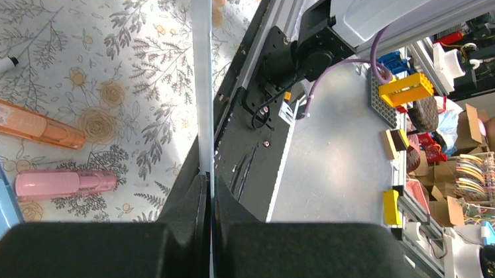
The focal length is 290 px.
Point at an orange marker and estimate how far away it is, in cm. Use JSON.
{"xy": [2, 117], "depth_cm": 23.9}
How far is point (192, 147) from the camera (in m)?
0.368
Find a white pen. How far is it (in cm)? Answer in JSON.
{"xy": [2, 65], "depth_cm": 25.1}
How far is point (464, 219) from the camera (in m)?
2.574
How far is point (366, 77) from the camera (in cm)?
74.9
